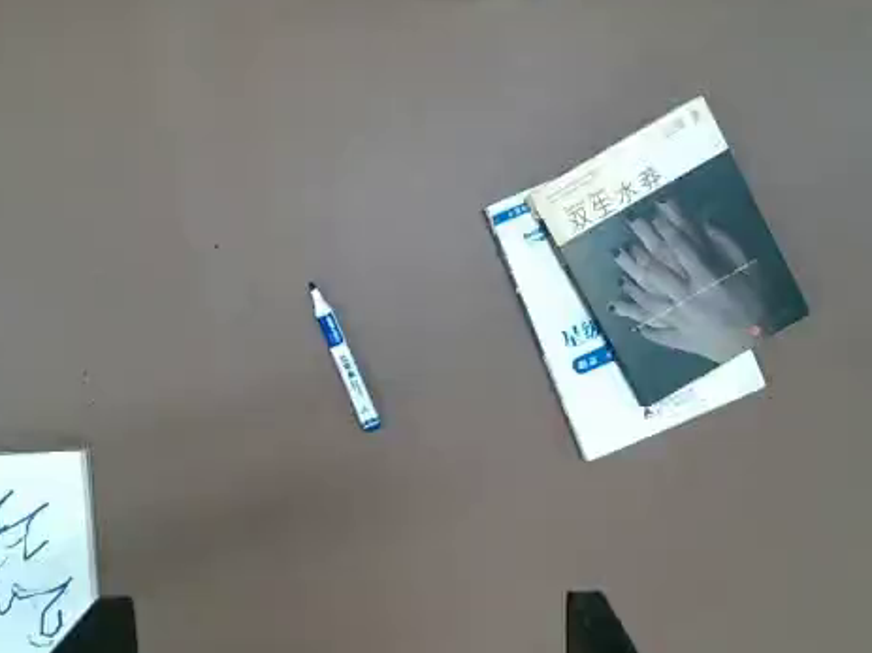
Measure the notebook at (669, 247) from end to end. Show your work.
Physical span: about 20.8 cm
Edge pixels: (614, 145), (730, 358)
Span in the image = sqrt((730 - 614)^2 + (358 - 145)^2) = 243 px
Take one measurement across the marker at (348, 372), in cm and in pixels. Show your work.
Physical span: about 13.6 cm
Edge pixels: (310, 282), (373, 429)
Span in the image = sqrt((373 - 310)^2 + (429 - 282)^2) = 160 px
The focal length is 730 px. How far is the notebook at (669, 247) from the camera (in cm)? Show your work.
Depth = focal length * physical span / span in the image = 730 * 20.8 / 243 = 62.5 cm
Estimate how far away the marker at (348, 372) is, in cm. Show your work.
Depth = focal length * physical span / span in the image = 730 * 13.6 / 160 = 62.0 cm
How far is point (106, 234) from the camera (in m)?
0.616
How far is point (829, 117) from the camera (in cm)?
63.4
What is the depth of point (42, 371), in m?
0.621
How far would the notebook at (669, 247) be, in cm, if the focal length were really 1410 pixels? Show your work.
Depth = focal length * physical span / span in the image = 1410 * 20.8 / 243 = 120.7 cm
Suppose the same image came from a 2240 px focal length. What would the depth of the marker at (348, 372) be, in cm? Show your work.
Depth = focal length * physical span / span in the image = 2240 * 13.6 / 160 = 190.4 cm
